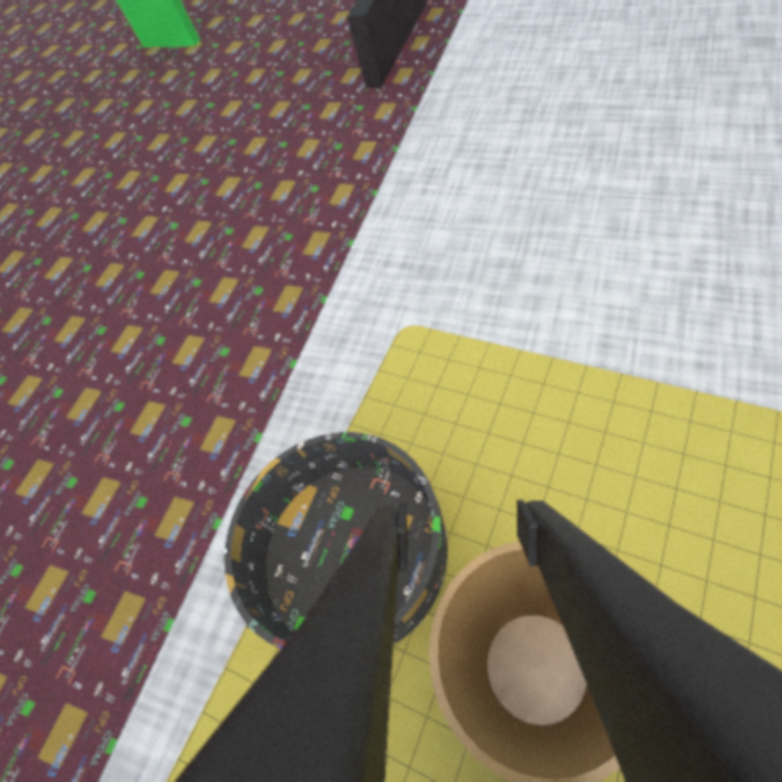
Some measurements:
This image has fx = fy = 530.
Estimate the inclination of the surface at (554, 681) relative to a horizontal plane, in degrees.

0°.

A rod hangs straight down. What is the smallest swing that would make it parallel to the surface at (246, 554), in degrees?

2°.

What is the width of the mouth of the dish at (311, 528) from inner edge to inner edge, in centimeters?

10.4 cm.

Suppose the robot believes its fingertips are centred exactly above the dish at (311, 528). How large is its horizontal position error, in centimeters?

8.3 cm.

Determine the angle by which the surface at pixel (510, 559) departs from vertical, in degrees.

8°.

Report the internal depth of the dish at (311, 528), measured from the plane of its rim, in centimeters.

3.9 cm.

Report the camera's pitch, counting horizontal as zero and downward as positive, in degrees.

57°.

